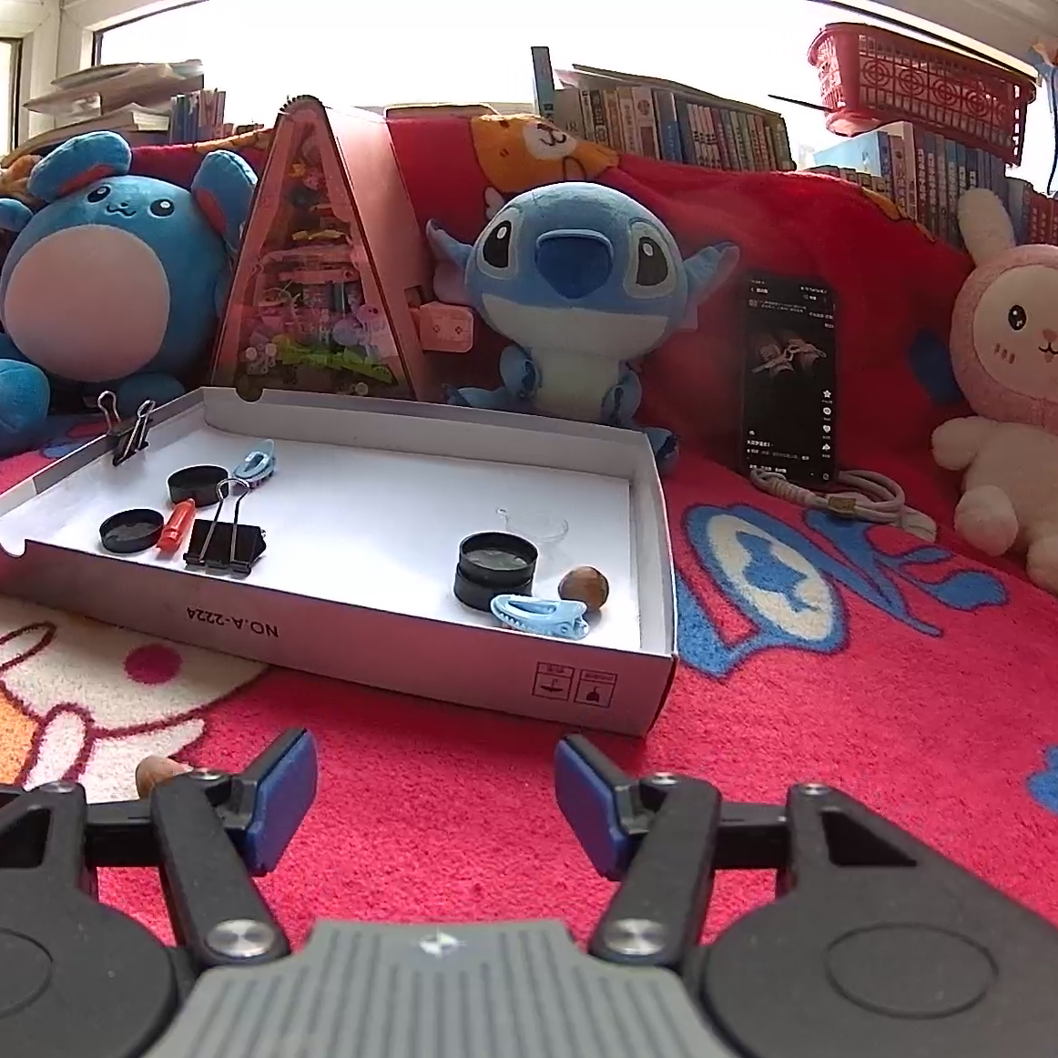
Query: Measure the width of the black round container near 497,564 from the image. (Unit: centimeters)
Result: Roughly 3.2 cm
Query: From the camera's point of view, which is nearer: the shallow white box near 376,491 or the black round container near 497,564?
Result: The black round container
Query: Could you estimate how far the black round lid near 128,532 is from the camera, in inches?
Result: Roughly 12.1 in
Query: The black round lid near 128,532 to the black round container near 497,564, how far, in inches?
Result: Roughly 7.0 in
